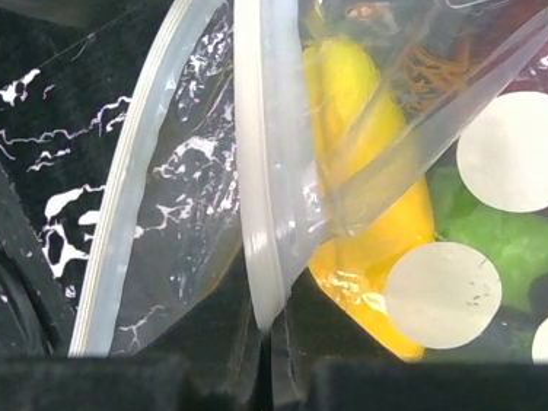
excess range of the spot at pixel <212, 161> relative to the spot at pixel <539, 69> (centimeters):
16.4
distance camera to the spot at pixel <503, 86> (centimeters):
14.1
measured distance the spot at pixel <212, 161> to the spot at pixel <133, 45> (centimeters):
7.0
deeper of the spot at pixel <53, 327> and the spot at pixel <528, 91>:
spot at pixel <53, 327>
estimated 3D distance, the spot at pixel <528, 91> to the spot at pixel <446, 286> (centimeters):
4.8
